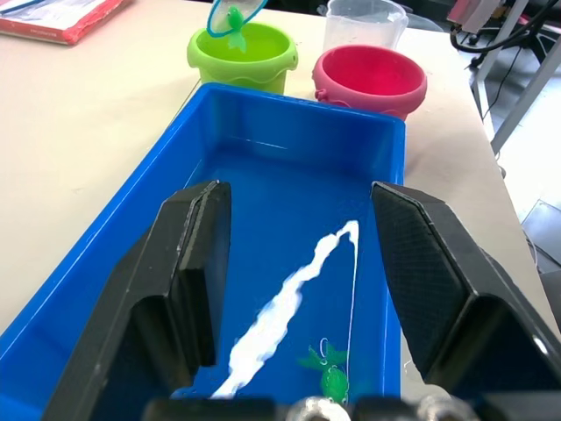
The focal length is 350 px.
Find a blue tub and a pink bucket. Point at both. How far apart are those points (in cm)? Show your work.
Blue tub: pixel (301, 161), depth ~ 33.8 cm
Pink bucket: pixel (369, 78), depth ~ 39.9 cm
Offset in the image plane ~ 13.6 cm
Depth offset = 39.9 - 33.8 = 6.1 cm
Distance = sqrt(offset in the image plane**2 + depth offset**2) = sqrt(13.6**2 + 6.1**2) = 14.9 cm
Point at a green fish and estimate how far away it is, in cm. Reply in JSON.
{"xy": [334, 379], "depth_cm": 20.2}
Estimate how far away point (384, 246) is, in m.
0.089
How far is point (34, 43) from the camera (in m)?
0.566
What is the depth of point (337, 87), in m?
0.318
